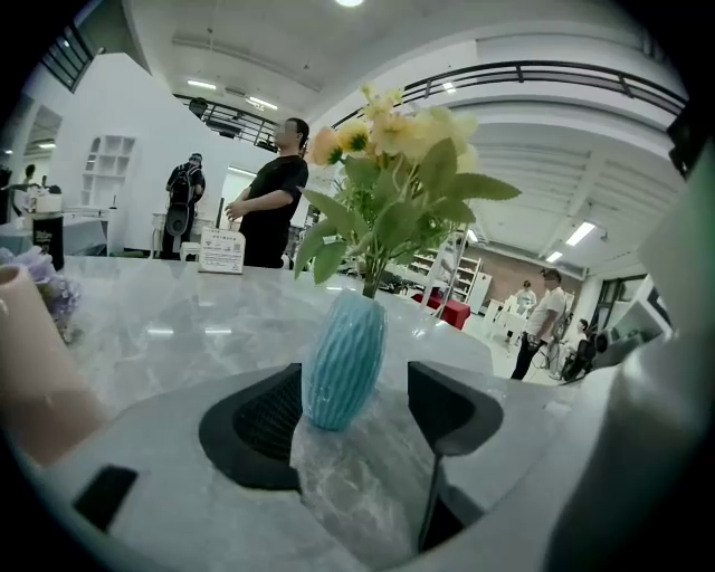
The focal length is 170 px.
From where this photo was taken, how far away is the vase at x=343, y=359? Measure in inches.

about 3.9 in

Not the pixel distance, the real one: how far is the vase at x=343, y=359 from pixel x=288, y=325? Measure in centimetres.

about 19.9 cm

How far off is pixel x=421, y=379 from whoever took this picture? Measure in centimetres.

about 7.5 cm

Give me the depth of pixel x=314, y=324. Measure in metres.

about 0.293 m

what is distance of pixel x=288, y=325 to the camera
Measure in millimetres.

about 265 mm

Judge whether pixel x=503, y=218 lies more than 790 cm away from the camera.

no

